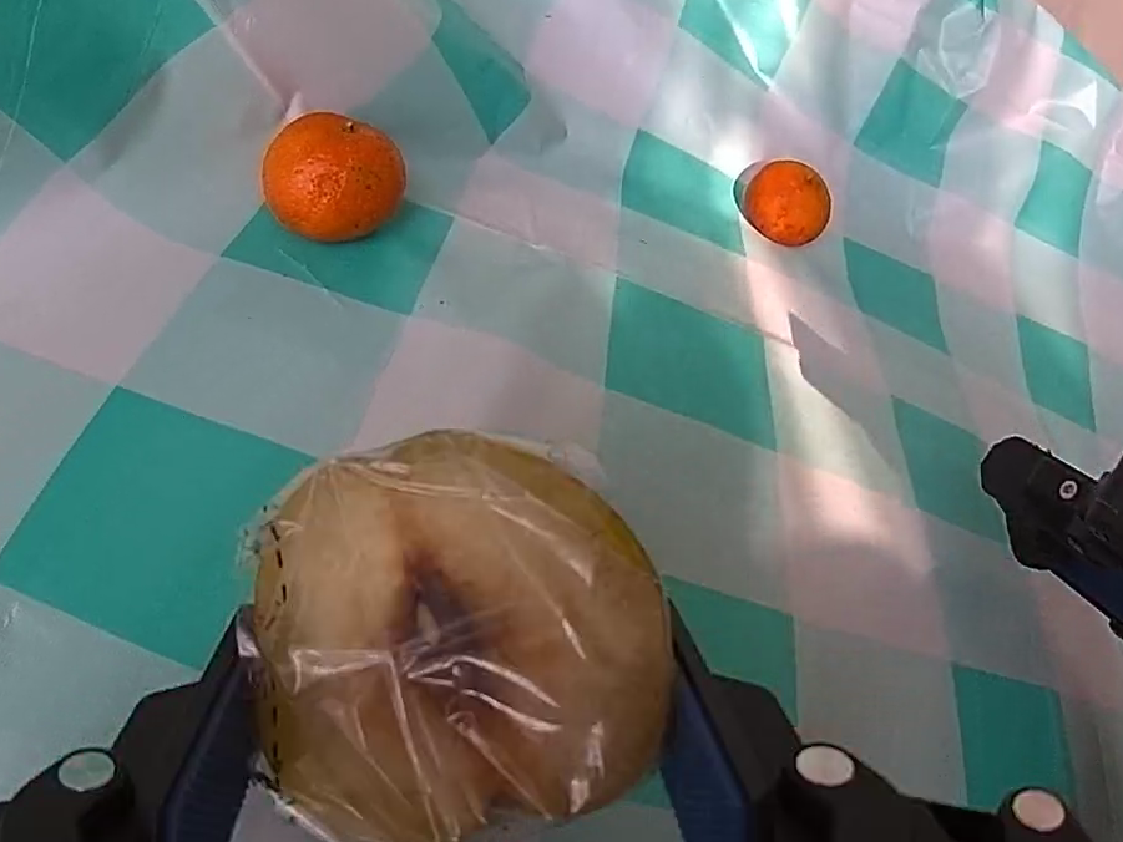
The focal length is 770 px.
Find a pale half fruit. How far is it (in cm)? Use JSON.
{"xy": [459, 614], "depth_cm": 10.0}
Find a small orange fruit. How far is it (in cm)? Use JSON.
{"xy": [334, 176], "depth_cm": 20.0}
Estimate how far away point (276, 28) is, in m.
0.194
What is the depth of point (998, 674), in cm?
17.5
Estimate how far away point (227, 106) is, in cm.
20.3
